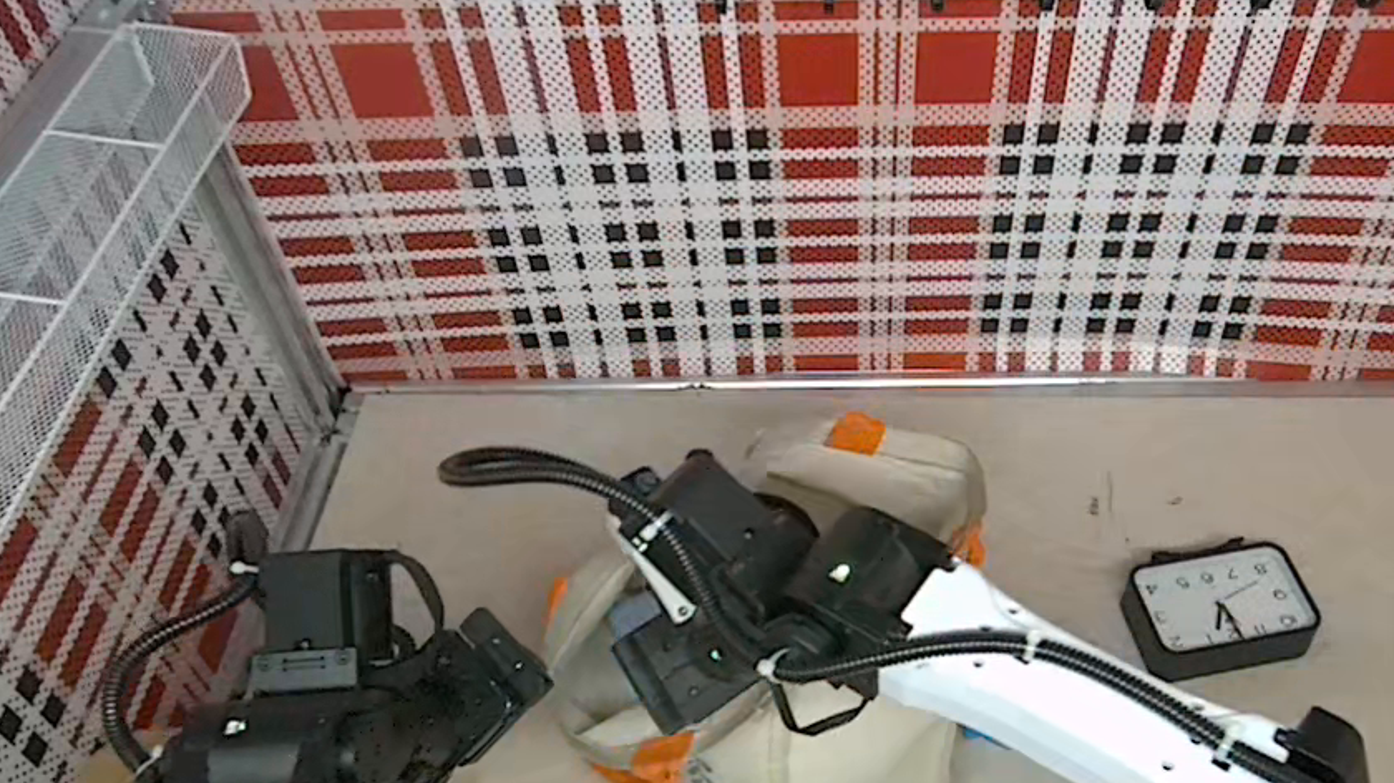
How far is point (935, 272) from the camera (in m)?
1.195
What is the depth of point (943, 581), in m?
0.576
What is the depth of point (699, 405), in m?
1.260
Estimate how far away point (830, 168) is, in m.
1.088
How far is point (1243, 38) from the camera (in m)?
0.990
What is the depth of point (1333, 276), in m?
1.191
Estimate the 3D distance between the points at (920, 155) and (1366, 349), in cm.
51.3
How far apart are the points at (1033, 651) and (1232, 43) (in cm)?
67.1
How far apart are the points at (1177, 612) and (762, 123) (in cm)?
55.1
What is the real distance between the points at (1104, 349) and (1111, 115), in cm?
28.4
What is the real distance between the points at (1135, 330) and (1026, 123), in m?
0.287
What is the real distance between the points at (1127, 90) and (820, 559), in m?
0.633
